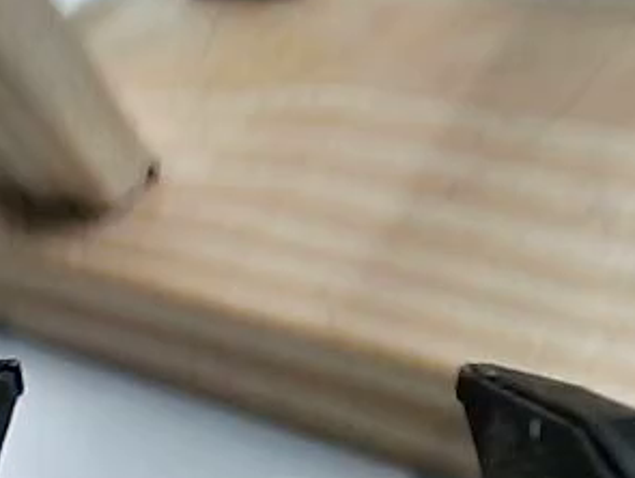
### Is the spot at (506, 63) at a shallower depth than the spot at (394, 457)?
Options: Yes | No
No

### How far is the spot at (52, 373) from where the picture was taken?
Options: 0.134 m | 0.428 m | 0.240 m
0.134 m

### What's the depth of the spot at (306, 429) in this frame?
Options: 0.070 m | 0.121 m | 0.040 m | 0.023 m
0.121 m

### How far apart, point to point, are the spot at (386, 97) and the spot at (597, 153)?
Options: 0.044 m | 0.016 m | 0.022 m | 0.031 m
0.044 m

### If you stretched a string from the spot at (306, 429) straight to the spot at (52, 373), how long would it be?
Options: 0.033 m | 0.177 m | 0.058 m | 0.101 m
0.058 m

### Check whether the distance from the camera to the spot at (597, 153) exceeds 0.099 m.
Options: No | Yes
Yes

### Tell me the distance from the viewpoint to the spot at (386, 97).
Options: 0.286 m | 0.153 m
0.153 m

